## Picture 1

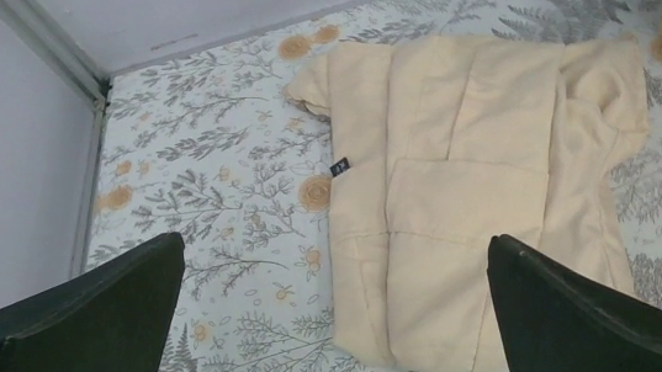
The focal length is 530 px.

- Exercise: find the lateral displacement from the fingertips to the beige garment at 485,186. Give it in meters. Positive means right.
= 0.109
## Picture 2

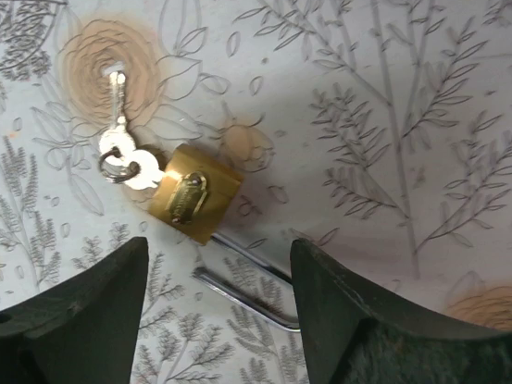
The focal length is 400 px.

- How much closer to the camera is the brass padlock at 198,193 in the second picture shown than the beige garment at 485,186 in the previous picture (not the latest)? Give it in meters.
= 0.263
